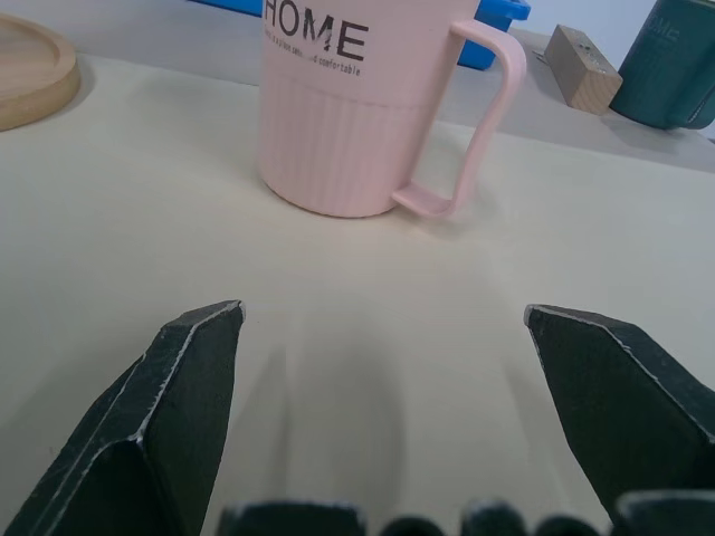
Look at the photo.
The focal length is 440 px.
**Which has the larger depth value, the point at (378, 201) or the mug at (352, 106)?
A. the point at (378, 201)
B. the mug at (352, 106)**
A

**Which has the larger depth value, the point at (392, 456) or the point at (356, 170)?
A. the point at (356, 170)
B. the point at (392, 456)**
A

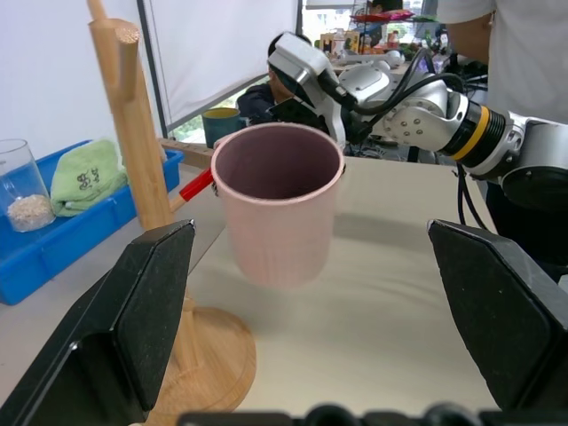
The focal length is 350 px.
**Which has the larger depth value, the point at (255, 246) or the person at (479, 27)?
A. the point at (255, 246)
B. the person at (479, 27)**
B

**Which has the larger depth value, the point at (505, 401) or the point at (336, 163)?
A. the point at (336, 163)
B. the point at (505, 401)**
A

